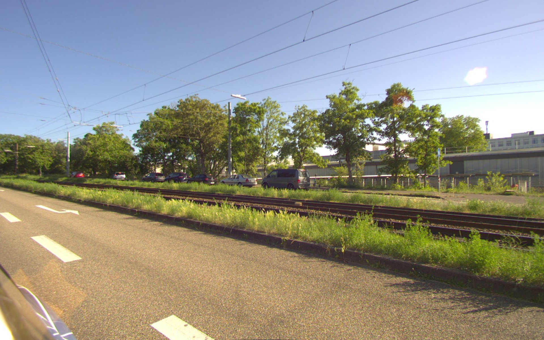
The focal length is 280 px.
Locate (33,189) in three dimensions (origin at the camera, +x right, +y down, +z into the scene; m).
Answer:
(-17.61, 1.48, 21.28)

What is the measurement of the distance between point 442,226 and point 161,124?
54.4 m

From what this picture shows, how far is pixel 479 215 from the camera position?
9.69 meters

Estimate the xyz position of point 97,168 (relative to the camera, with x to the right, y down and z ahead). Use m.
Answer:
(-44.75, -0.17, 74.50)

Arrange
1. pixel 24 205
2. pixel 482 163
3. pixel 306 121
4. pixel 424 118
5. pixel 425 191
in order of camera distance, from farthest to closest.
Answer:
pixel 482 163 > pixel 306 121 > pixel 424 118 > pixel 425 191 > pixel 24 205

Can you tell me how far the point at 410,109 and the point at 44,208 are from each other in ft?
94.4

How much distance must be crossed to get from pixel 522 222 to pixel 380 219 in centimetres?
410

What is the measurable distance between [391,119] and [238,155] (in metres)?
24.6

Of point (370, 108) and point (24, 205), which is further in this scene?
point (370, 108)

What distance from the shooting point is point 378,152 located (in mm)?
53507

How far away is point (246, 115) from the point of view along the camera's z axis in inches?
1467

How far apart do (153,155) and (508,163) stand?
5732cm

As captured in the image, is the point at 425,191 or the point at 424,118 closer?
the point at 425,191

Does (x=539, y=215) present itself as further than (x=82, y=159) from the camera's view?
No

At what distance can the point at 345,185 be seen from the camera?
27.8 meters

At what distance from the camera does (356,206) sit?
12.6 m

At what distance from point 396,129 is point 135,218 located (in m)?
25.0

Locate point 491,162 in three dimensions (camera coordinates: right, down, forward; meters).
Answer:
(30.13, -0.86, 38.03)

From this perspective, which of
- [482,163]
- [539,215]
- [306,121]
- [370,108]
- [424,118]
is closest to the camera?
[539,215]

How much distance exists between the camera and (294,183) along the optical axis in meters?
24.2

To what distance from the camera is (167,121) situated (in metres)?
48.8

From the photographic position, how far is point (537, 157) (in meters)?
34.5

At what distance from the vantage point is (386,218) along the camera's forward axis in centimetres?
940
